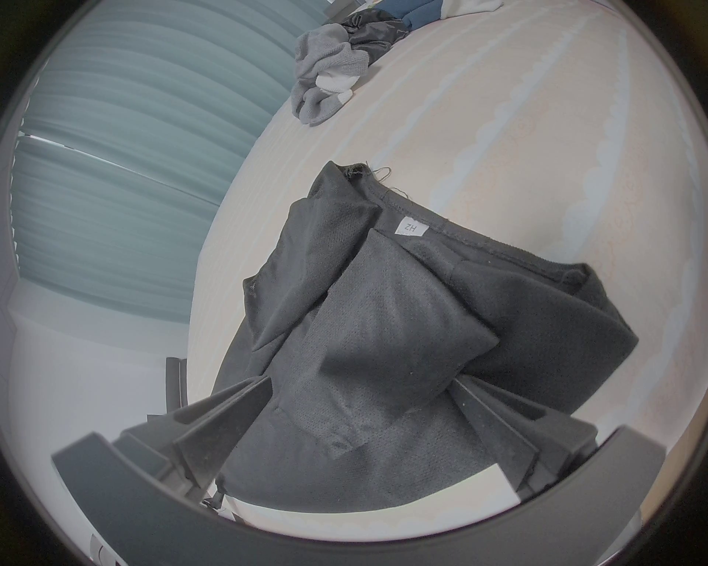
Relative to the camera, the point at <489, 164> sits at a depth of 0.093m.
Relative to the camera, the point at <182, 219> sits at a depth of 1.166m.
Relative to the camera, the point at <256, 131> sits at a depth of 1.023m.
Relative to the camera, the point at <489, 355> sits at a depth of 0.078m.
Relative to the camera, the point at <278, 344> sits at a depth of 0.184m.
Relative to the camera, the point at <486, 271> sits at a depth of 0.078m.
